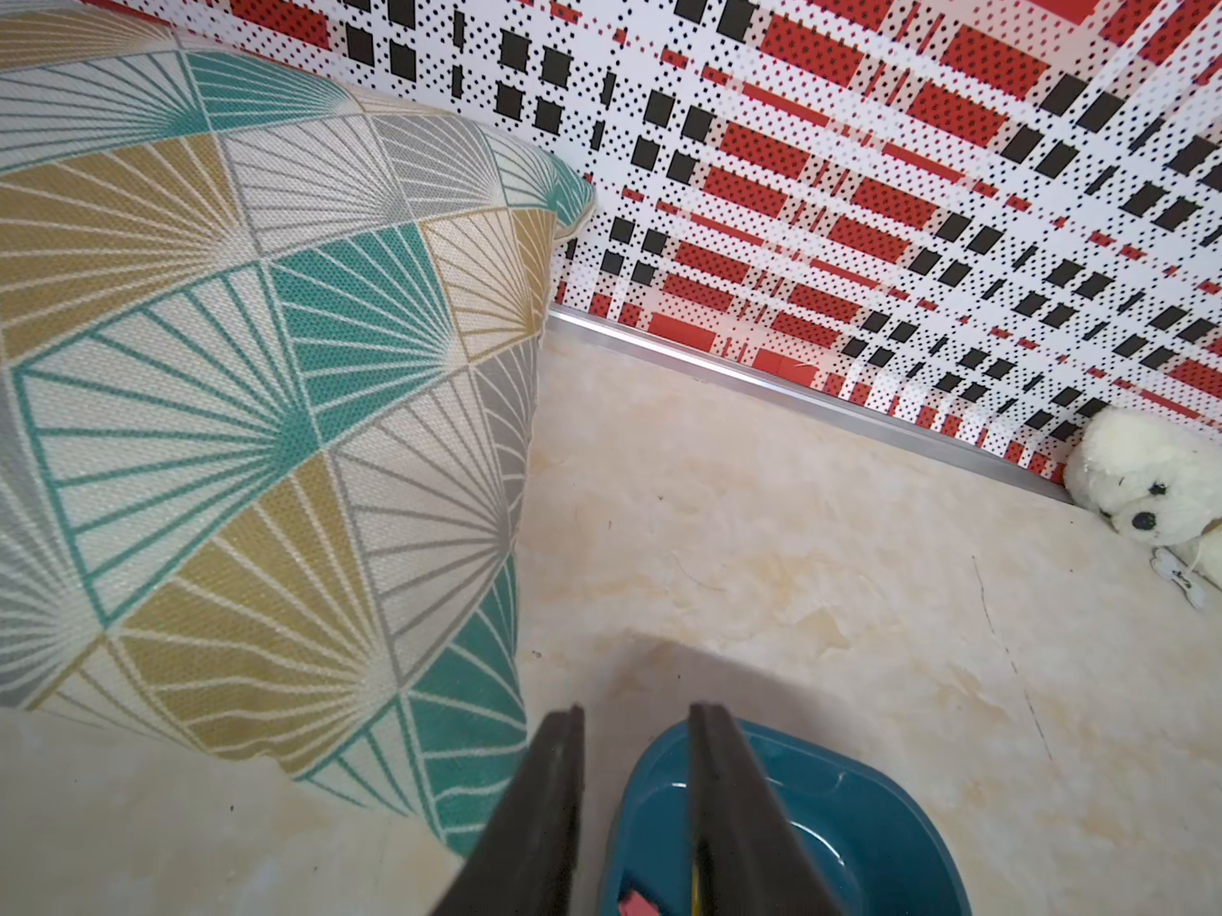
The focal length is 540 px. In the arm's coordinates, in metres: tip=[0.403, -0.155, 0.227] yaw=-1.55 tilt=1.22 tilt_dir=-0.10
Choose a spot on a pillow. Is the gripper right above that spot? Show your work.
Pillow: at (188, 370)
Spot straight below the gripper: (483, 867)
Offset right in the image ≈ -0.129 m
Offset up in the image ≈ 0.100 m
Image right, in the arm's axes = (cos(yaw), sin(yaw)) = (cos(-1.55), sin(-1.55)) = (0.021, -1.000)
Image up, in the arm's axes = (-sin(yaw), cos(yaw)) = (1.000, 0.021)
Move = offset right · image right + offset up · image up = -0.129 · (0.021, -1.000) + 0.100 · (1.000, 0.021) = (0.097, 0.131) m
New position = tip + move = (0.403, -0.155) + (0.097, 0.131) = (0.500, -0.024) m
Distance to move = √(0.097² + 0.131²) = 0.163 m
Lined up (within 0.02 m)? 0.163 ≥ 0.02, so no
